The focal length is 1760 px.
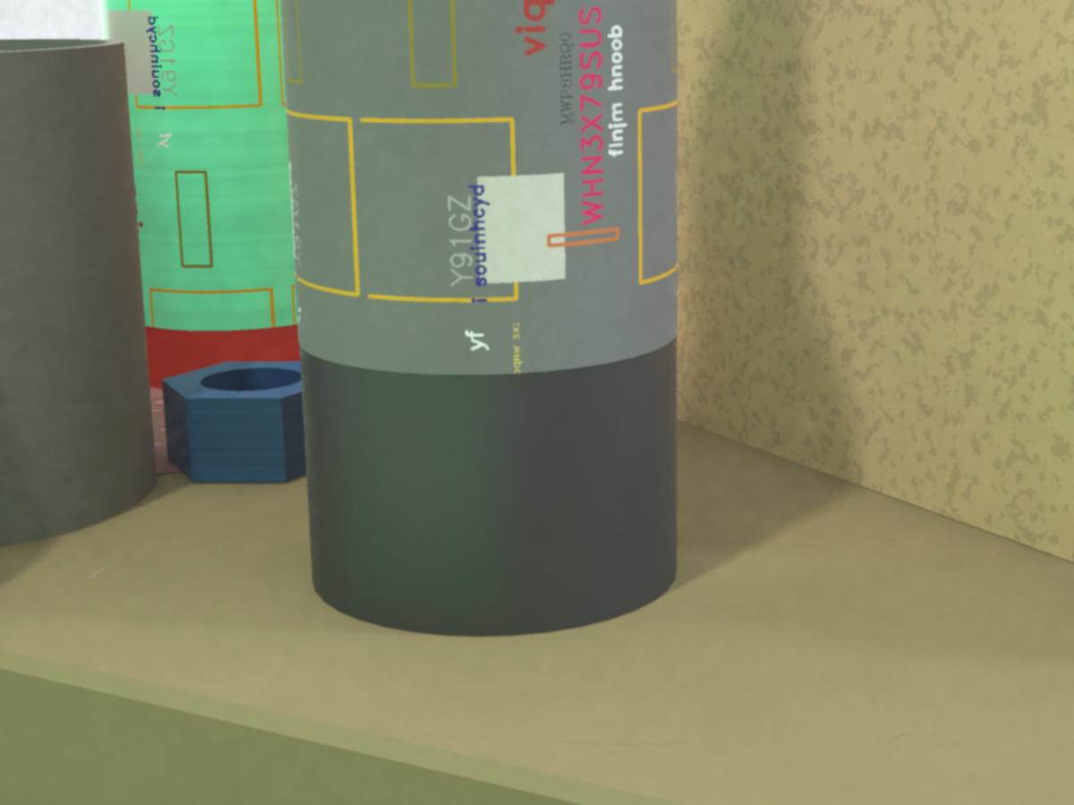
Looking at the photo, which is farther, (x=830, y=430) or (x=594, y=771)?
(x=830, y=430)

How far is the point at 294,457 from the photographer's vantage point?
0.343 meters

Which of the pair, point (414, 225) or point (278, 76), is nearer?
point (414, 225)

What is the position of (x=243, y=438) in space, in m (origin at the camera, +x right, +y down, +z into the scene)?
(-0.057, 0.007, 0.340)

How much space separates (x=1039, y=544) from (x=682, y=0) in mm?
136

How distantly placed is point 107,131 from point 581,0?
0.108 meters

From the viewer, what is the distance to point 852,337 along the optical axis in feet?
1.077

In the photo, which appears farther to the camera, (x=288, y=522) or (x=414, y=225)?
(x=288, y=522)

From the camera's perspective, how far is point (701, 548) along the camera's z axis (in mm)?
299

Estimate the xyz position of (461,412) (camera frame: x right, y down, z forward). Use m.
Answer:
(-0.011, 0.001, 0.253)

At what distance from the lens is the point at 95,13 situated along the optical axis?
4.508m

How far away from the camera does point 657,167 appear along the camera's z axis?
260 mm

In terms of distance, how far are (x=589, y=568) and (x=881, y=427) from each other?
0.085m

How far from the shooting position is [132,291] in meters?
0.325

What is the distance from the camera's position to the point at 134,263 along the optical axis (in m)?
0.327

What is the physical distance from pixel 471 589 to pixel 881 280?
0.106 metres

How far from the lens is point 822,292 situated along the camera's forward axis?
33.4 centimetres

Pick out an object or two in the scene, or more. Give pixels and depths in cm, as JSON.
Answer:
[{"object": "nut", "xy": [236, 422], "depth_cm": 33.9}]
